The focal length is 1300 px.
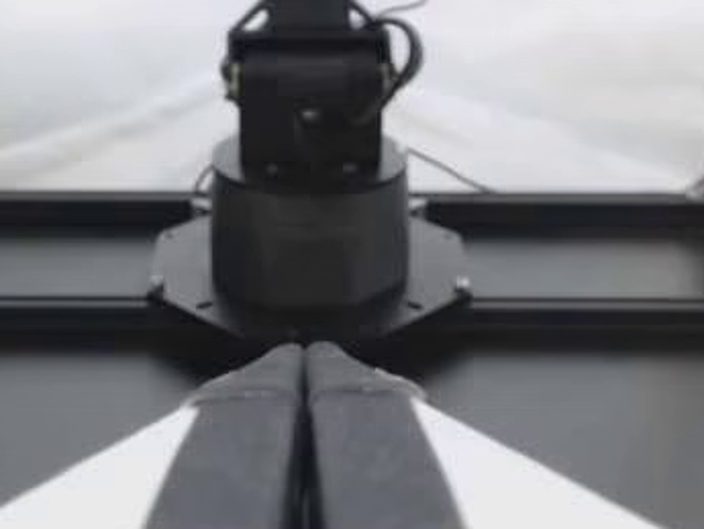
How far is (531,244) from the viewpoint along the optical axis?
939 millimetres

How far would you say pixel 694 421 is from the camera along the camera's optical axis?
2.329ft

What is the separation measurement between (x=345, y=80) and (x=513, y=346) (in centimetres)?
18.8

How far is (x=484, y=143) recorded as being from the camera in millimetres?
1145

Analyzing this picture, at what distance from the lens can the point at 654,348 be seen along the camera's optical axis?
78.7 cm

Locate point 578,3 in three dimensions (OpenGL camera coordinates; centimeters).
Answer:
(18.2, 21.0, -106.1)

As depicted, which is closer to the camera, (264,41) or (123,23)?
(264,41)

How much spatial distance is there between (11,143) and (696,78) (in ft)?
1.857

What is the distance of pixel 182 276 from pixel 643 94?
1.484 ft

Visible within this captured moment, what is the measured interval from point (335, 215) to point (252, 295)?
71 mm

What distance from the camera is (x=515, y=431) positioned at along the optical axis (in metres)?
0.697

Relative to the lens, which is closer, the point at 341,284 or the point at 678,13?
the point at 341,284

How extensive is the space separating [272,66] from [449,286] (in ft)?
0.583

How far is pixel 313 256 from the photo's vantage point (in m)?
0.766

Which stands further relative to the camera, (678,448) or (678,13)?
(678,13)

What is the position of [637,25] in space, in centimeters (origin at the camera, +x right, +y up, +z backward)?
(22.7, 19.0, -105.0)

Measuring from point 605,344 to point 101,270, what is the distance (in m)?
0.341

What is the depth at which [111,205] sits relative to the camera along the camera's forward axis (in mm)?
961

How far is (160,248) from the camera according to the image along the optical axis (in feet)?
2.797

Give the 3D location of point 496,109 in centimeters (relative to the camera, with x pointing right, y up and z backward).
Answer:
(12.4, 13.3, -112.8)

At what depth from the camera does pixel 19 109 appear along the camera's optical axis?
1.091 metres
